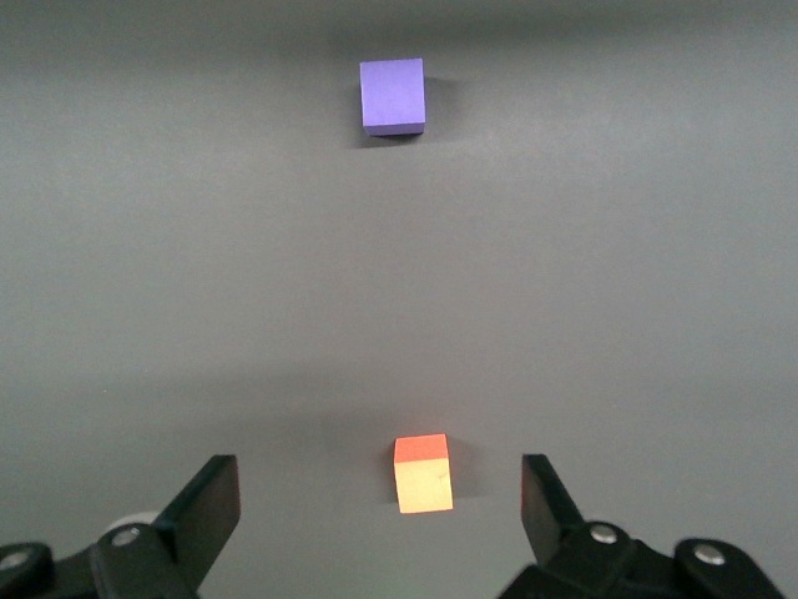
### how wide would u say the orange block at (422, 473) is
5.9 centimeters

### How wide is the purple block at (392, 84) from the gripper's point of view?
6.1 centimeters

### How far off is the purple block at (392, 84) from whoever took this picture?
46.8 centimeters

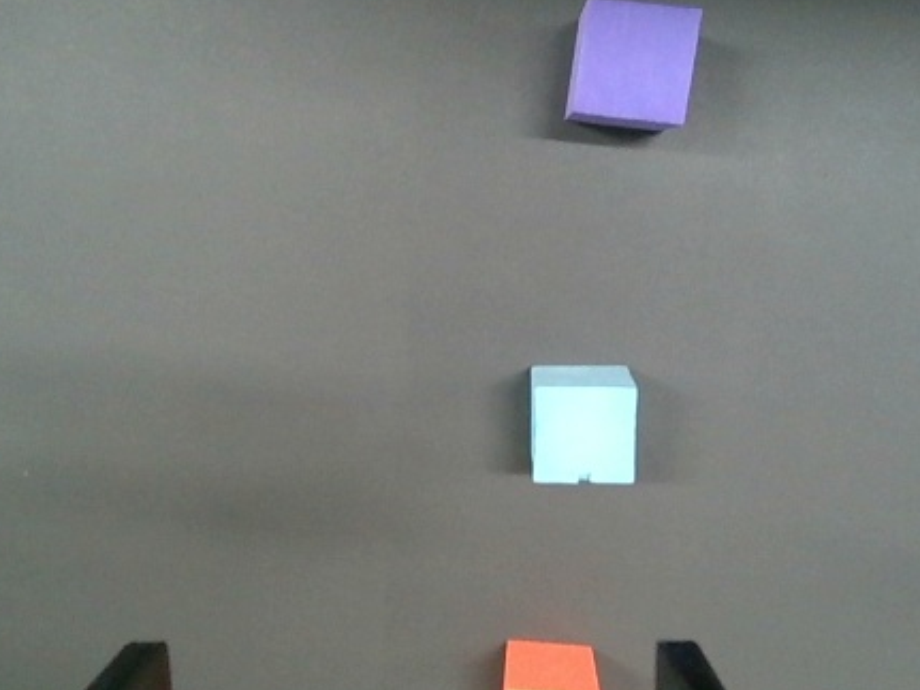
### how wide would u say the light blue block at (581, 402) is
6.1 centimeters

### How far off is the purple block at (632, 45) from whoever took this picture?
44.4 centimeters

